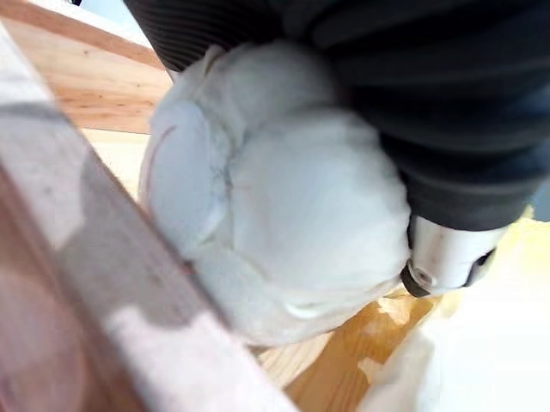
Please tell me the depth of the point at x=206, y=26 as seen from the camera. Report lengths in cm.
10.8 cm

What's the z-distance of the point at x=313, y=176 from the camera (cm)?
7.2 cm

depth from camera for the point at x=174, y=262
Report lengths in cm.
8.9 cm

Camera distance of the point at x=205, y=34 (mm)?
111 mm

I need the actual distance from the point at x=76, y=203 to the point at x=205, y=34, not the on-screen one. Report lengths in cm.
8.5 cm

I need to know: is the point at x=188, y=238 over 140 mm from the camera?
no

